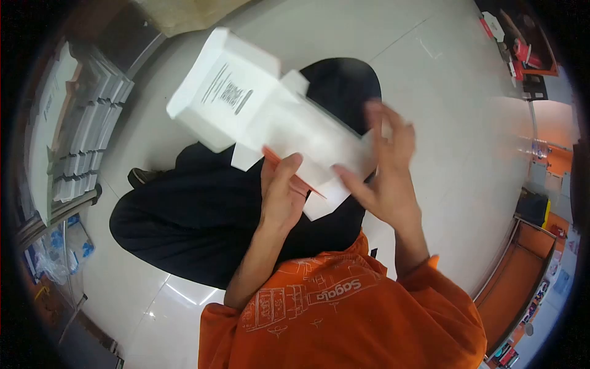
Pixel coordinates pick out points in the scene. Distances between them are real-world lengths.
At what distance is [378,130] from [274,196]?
14.8 centimetres

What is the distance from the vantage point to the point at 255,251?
0.262m

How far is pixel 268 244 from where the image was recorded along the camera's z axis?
261mm

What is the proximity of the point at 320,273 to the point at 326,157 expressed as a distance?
0.201 m

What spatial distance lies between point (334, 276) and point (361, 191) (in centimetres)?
16.3

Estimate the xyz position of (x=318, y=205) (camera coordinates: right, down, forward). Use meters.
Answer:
(0.031, 0.030, 0.291)

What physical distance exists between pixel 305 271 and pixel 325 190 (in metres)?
0.156

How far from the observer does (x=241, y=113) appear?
25.1cm

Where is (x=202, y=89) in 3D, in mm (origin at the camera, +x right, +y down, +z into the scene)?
(-149, -151, 237)

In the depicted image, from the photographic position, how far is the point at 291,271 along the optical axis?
0.312 meters

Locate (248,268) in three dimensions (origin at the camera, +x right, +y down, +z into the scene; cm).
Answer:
(-7.8, 12.8, 26.8)

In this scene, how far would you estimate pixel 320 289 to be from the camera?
0.928ft

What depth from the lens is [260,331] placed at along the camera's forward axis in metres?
0.220

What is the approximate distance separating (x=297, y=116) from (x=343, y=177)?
0.348ft

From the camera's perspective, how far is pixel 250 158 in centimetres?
26.5

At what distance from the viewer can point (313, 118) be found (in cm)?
24.9

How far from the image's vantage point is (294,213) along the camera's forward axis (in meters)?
0.275
